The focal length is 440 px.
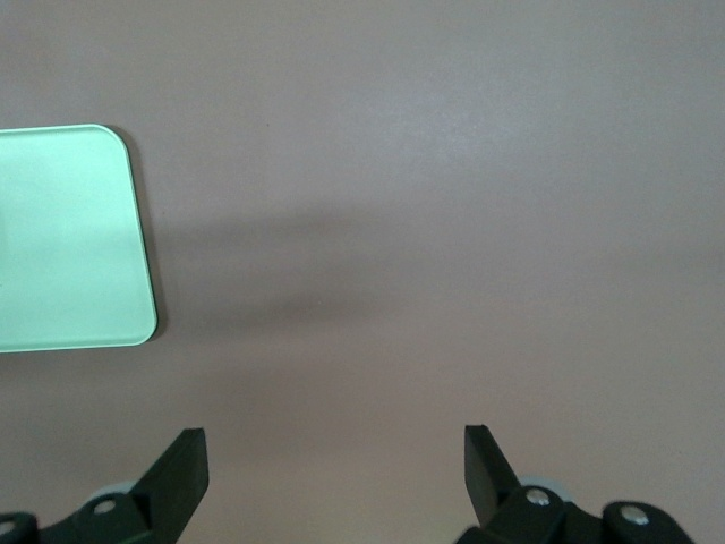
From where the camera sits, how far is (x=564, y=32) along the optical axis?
0.468 m

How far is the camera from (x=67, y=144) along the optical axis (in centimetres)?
49.9

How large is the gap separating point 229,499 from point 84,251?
0.387 m

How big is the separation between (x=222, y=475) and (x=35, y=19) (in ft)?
1.947

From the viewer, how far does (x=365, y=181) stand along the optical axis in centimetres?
50.9

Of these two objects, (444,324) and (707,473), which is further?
(707,473)

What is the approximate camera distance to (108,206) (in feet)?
1.693

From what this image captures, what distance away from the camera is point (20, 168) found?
50.6cm

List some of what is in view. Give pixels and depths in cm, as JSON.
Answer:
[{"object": "tray", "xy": [68, 238], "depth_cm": 52.5}]

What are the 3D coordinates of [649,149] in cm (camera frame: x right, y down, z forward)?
(32.4, -14.2, 49.5)

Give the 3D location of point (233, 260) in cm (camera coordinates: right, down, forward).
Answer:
(-16.0, -1.7, 53.3)

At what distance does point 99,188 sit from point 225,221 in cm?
15.2

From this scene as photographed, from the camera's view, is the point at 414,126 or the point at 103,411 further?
the point at 103,411

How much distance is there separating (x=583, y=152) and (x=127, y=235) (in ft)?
1.785

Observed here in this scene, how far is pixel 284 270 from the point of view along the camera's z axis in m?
0.535

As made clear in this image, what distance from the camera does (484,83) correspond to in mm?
481

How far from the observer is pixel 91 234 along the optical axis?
1.719ft

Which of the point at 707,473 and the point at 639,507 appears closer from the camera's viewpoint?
the point at 639,507
